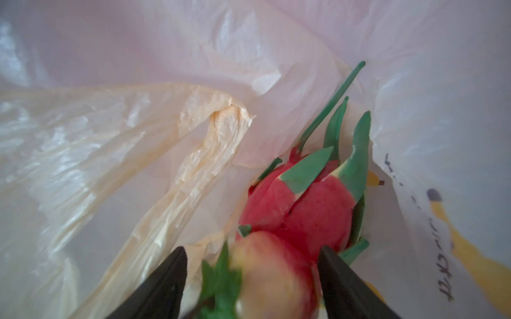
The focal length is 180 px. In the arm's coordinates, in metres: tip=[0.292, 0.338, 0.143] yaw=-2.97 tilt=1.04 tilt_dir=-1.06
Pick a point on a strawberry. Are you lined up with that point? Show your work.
Strawberry: at (276, 275)
Spot straight below the gripper: (251, 257)
Gap right in the picture ≈ 0.012 m
Gap up in the picture ≈ -0.008 m
Picture right, in the arm's axes = (cos(yaw), sin(yaw)) = (cos(-2.97), sin(-2.97)) = (-0.985, -0.171)
Picture up, in the arm's axes = (-sin(yaw), cos(yaw)) = (0.171, -0.985)
Move = gap right · picture right + gap up · picture up = 0.012 · (-0.985, -0.171) + (-0.008) · (0.171, -0.985) = (-0.013, 0.006) m
New position = tip + move = (0.292, 0.338) + (-0.013, 0.006) = (0.279, 0.344) m
Distance to move = √((-0.013)² + 0.006²) = 0.014 m
Lined up (within 0.02 m)? 0.014 < 0.02, so yes
